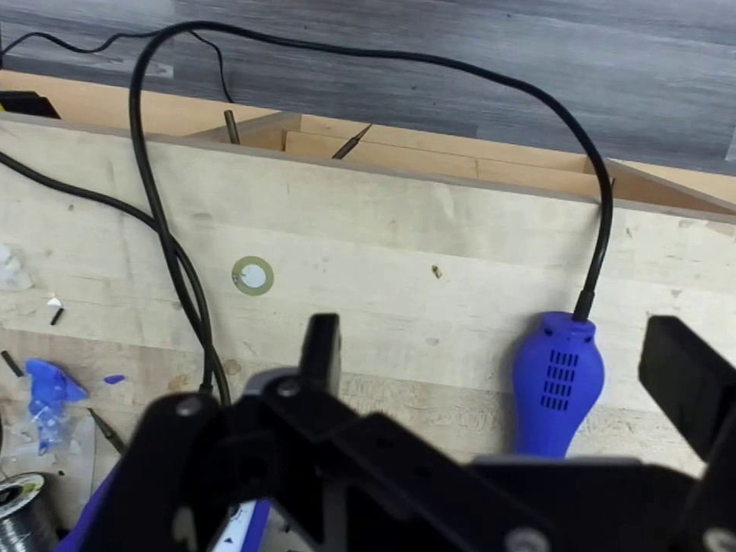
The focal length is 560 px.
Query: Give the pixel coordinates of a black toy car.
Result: Not in this picture.
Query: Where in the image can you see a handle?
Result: (557, 387)
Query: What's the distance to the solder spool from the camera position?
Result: 38.2 centimeters.
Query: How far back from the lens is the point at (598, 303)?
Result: 35.9 centimeters.
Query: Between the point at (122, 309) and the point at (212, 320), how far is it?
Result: 5.9 centimeters.
